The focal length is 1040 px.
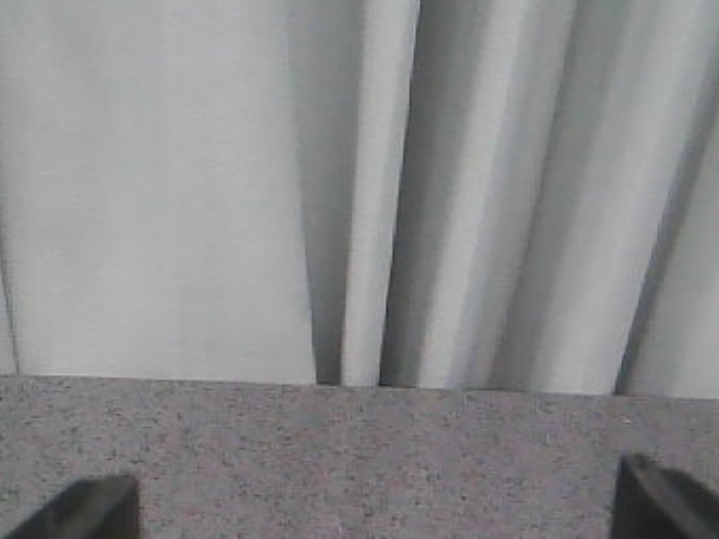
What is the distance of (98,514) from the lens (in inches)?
3.89

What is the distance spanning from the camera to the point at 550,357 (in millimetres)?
735

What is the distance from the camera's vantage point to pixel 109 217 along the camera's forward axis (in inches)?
25.06

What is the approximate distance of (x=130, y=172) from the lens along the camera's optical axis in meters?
0.619

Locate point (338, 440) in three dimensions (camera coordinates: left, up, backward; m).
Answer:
(0.013, -0.107, -0.647)

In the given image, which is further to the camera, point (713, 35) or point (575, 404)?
point (575, 404)

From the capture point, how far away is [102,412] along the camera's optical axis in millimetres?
643

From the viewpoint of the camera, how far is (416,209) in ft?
2.237

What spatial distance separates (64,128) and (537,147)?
0.289m

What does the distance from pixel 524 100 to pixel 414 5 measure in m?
0.099

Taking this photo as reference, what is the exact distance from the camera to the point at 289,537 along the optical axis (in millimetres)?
566

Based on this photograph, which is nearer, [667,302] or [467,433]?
[467,433]

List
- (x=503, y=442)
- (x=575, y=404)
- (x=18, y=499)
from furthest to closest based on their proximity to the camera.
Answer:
(x=575, y=404) → (x=503, y=442) → (x=18, y=499)

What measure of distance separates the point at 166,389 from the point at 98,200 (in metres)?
0.130

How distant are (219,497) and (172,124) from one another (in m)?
0.213

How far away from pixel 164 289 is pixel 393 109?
184mm

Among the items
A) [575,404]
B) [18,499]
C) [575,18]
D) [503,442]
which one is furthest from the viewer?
[575,404]

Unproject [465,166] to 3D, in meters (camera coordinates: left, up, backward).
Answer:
(-0.067, 0.065, -0.656)

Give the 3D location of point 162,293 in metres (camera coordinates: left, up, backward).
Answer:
(0.124, -0.015, -0.657)

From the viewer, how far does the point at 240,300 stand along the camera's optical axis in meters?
0.661

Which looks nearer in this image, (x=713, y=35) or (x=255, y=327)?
(x=713, y=35)

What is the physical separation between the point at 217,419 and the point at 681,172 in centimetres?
34.1

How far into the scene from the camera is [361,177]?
2.095ft
